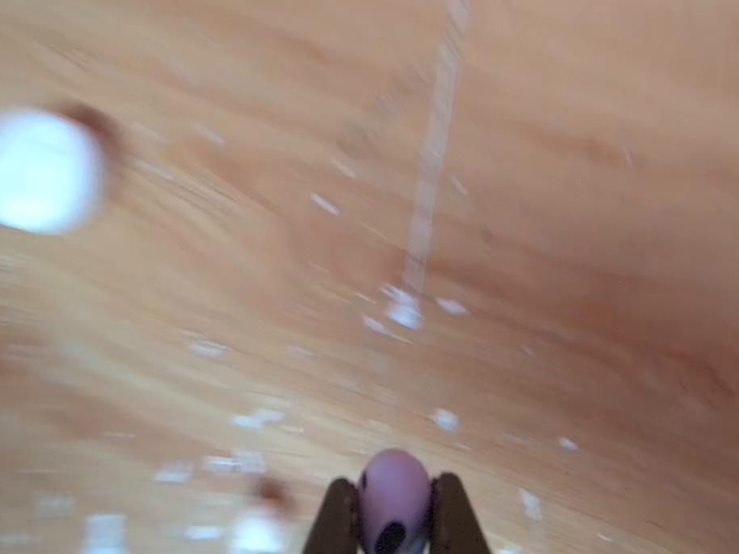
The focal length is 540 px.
**I'd like to know the distance between the scuffed wooden counter located at (643, 147) and the small lavender stemmed plastic earbud located at (392, 509). A rough figure will do.**
23 cm

**Distance of the surface at (47, 511) relative to the surface at (128, 262)? A rough figure will do.**
9 cm

**Estimate the distance that separates the surface at (393, 443) and the surface at (330, 367). A rough figure will do.**
4 cm

**Which of these is closer to the viewer: the small lavender stemmed plastic earbud located at (392, 509) or the scuffed wooden counter located at (643, 147)?**
the small lavender stemmed plastic earbud

**How far from the camera would you say the surface at (313, 461) is? A rough figure will do.**
23 cm

**camera to the surface at (653, 245) distance pls
A rough figure will do.**
25 cm

**Taking 15 cm as the threshold, is the surface at (128, 262) beyond it from the camera? Return a boolean.**
true

